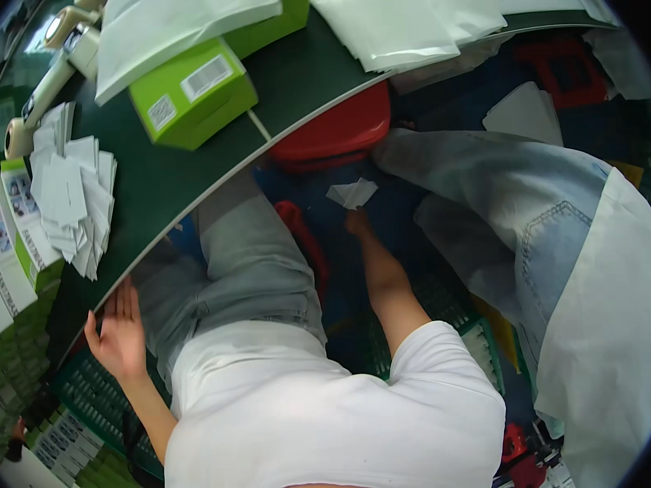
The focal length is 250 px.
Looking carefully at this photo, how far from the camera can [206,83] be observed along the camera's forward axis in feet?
0.328

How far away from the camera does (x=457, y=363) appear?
0.657 ft

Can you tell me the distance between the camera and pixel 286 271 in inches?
15.59

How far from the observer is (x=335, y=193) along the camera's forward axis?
902 millimetres

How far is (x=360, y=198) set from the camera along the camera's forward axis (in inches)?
35.92

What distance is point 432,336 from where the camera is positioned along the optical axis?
25.3cm

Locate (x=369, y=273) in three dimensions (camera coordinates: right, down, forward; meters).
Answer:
(0.084, 0.056, 0.468)

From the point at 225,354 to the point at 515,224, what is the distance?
0.399 m

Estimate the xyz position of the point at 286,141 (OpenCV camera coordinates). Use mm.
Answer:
(-68, -185, 423)

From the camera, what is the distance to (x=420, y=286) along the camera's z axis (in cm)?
96.2

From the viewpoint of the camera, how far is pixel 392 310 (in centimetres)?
34.3

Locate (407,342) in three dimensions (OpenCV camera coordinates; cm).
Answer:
(9.9, 11.6, 27.1)

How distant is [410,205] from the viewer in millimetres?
908
